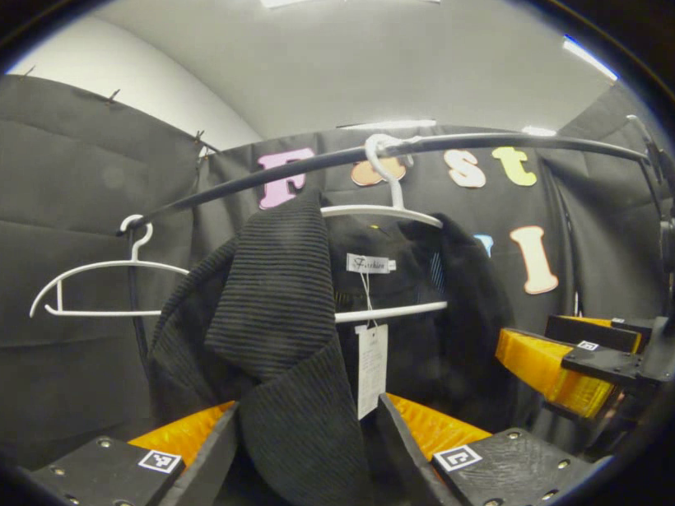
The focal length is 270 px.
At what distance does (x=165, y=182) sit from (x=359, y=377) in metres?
1.30

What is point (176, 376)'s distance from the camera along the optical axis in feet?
0.38

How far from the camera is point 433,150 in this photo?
0.828 feet

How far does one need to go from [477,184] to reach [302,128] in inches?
105.13

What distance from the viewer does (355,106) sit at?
253.9 centimetres

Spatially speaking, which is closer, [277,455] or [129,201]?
[277,455]

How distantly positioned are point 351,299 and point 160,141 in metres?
1.42

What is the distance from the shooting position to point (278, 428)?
0.318ft

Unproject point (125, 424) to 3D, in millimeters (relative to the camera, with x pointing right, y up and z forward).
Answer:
(-730, -686, 495)

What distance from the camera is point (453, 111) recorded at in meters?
2.30

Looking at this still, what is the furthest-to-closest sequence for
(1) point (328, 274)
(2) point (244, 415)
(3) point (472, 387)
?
(3) point (472, 387) > (1) point (328, 274) > (2) point (244, 415)

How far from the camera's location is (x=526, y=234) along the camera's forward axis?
0.81 meters

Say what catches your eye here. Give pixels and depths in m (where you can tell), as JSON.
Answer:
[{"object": "black knitted garment", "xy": [273, 299], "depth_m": 0.125}, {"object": "black rail", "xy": [480, 142], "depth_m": 0.236}, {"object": "paper tag", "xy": [371, 370], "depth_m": 0.205}, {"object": "white hanger", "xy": [393, 208]}]

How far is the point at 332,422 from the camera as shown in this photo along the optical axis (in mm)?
105

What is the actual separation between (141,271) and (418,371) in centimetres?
107.8

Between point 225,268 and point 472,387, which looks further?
point 472,387

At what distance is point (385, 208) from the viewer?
23.4 cm

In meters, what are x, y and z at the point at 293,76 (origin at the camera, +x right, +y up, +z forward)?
(-0.362, 2.033, 2.064)
